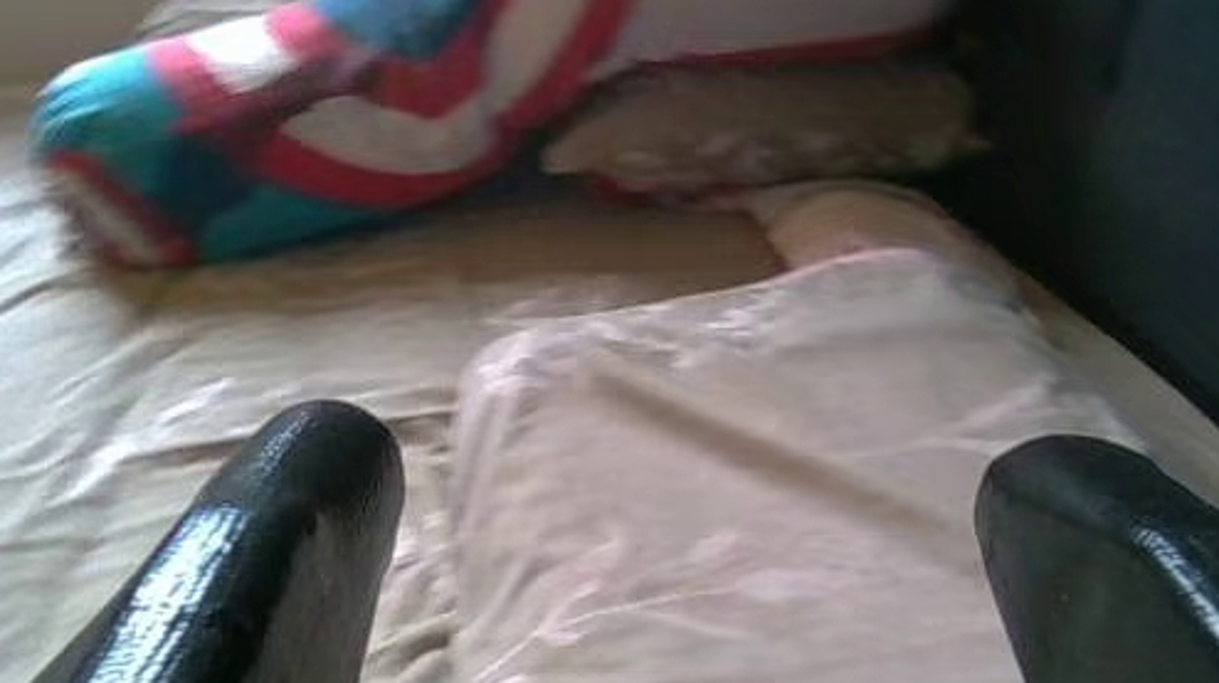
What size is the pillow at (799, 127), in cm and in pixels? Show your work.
True span ≈ 38.8 cm
Endpoints: (557, 136), (969, 122)
Span in the image = sqrt((969 - 557)^2 + (136 - 122)^2) = 412 px
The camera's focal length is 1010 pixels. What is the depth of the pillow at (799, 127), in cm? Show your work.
Distance = focal length * true span / span in the image = 1010 * 38.8 / 412 = 95.1 cm
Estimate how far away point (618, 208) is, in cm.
97.2
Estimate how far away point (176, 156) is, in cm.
84.3
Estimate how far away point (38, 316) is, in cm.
84.5
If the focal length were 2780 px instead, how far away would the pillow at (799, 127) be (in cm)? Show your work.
Distance = focal length * true span / span in the image = 2780 * 38.8 / 412 = 261.8 cm
